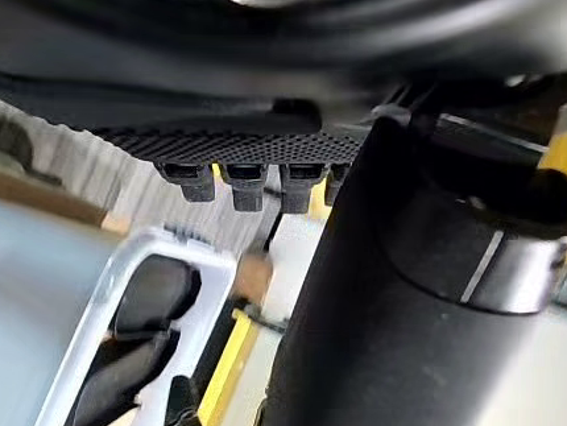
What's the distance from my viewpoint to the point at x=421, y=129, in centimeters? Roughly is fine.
5
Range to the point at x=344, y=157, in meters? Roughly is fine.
0.11
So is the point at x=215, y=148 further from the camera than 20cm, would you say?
No
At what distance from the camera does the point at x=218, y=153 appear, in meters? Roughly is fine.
0.10
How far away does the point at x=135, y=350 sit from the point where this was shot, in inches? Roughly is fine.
25
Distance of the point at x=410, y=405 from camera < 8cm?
Yes
